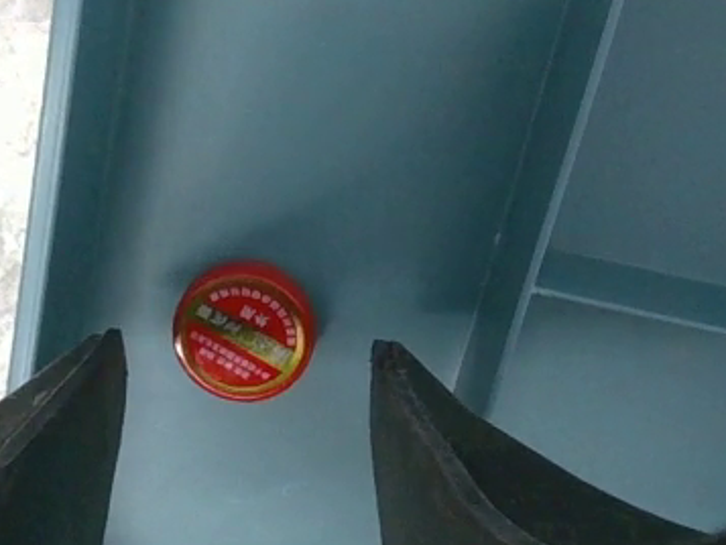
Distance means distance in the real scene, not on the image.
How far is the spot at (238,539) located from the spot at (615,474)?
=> Roughly 3.0 inches
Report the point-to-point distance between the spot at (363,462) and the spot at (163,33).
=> Roughly 3.6 inches
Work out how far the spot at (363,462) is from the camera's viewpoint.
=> Roughly 7.0 inches
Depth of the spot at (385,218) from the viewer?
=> Roughly 6.3 inches
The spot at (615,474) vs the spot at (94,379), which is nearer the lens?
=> The spot at (94,379)
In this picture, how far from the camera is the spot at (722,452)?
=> Roughly 7.0 inches
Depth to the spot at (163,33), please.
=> Roughly 5.9 inches
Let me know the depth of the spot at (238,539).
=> Roughly 7.2 inches
